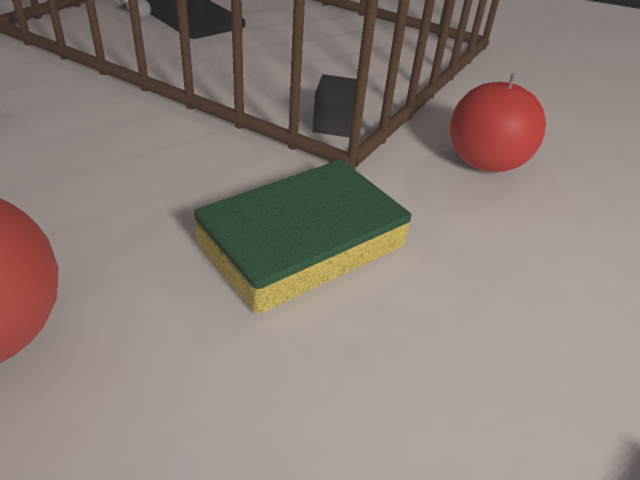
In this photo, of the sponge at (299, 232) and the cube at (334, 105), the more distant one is the cube.
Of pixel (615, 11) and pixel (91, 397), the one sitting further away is pixel (615, 11).
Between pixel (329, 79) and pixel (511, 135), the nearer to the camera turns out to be pixel (511, 135).
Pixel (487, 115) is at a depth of 36.6 cm.
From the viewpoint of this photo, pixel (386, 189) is 37.8 cm away.
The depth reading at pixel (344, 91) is 41.3 cm.
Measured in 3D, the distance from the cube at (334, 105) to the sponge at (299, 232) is 15.2 cm.
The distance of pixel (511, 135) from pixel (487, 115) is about 2.1 cm.
